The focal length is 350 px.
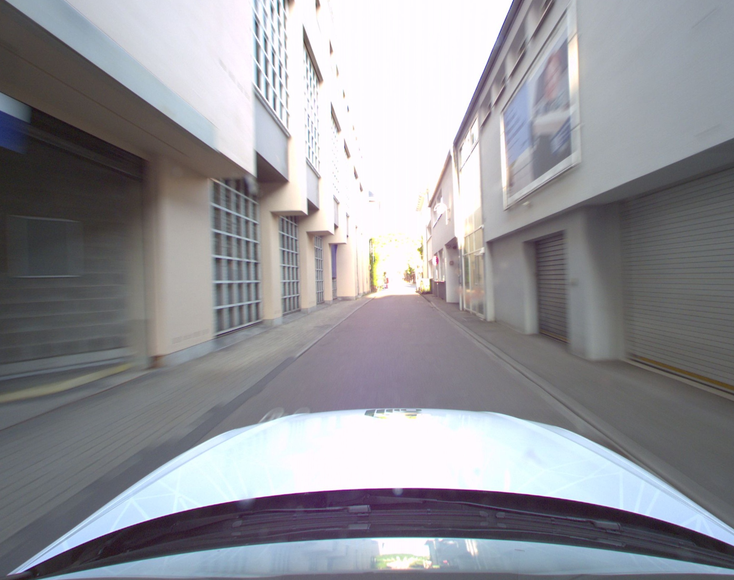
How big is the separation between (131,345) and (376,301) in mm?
19173

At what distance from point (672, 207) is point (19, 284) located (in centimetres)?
926

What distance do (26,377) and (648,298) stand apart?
9.29 m

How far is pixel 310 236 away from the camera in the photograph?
16481 mm

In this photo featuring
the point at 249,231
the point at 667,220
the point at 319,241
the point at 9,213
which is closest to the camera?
the point at 667,220

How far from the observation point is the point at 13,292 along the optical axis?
526 centimetres

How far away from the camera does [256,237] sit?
11156 mm

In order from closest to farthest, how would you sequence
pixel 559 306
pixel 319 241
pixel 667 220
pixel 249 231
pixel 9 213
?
pixel 667 220
pixel 9 213
pixel 559 306
pixel 249 231
pixel 319 241

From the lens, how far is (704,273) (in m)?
4.09

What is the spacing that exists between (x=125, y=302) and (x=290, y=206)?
5.94 metres

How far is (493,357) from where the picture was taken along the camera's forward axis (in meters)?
6.83

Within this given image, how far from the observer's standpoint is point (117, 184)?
238 inches

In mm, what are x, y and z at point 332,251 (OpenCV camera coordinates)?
(-2238, -2599, 23573)

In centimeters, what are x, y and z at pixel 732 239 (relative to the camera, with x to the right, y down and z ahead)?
(419, -57, 369)

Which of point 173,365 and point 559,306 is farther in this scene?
point 559,306

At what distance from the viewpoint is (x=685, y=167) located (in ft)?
12.0

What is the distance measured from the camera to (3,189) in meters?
5.17

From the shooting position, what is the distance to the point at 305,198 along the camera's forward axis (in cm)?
1176

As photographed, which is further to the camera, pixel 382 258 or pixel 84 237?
pixel 382 258

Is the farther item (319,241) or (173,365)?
(319,241)

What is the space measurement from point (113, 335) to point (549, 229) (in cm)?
822

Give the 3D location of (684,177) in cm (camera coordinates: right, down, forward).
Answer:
(394, -139, 401)

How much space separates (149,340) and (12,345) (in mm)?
1585
